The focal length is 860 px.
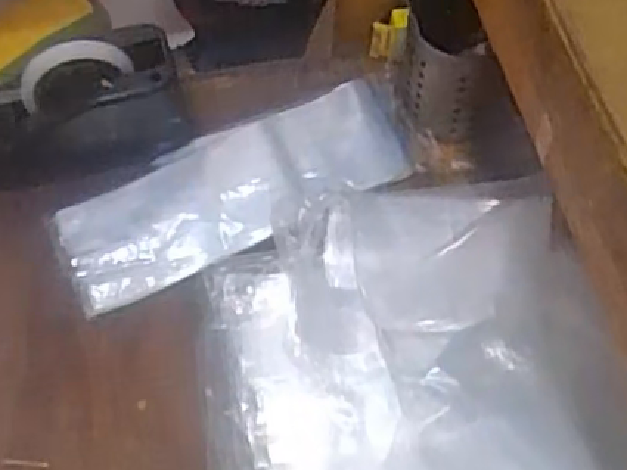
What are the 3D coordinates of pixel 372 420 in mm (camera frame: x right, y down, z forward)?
(40, 129, 615)

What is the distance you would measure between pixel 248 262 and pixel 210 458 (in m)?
0.153

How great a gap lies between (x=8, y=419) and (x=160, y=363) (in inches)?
4.84

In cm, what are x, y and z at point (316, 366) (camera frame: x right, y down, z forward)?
(0.1, 9.6, 64.1)

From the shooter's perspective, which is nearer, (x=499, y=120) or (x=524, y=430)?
(x=524, y=430)

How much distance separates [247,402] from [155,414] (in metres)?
0.071

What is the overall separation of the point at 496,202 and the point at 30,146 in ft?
1.256

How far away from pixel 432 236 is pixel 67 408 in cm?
30.8

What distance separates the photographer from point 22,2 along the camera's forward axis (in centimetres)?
134.4

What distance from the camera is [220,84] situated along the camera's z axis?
0.782 m

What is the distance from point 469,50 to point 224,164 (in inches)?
8.77

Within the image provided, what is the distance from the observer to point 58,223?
27.84 inches

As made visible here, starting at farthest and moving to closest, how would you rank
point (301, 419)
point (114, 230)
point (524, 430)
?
point (114, 230), point (301, 419), point (524, 430)

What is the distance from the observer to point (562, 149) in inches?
13.63

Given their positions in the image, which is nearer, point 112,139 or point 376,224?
point 376,224

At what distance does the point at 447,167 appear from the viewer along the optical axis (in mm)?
753

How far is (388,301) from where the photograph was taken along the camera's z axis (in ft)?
2.135

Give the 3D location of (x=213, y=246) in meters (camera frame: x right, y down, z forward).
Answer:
(-0.083, 0.010, 0.706)

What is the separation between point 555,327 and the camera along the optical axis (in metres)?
0.635

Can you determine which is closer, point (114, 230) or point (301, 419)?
point (301, 419)

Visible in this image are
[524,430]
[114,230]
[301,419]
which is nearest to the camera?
[524,430]

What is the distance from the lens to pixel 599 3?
0.329m

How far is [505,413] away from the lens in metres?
0.562
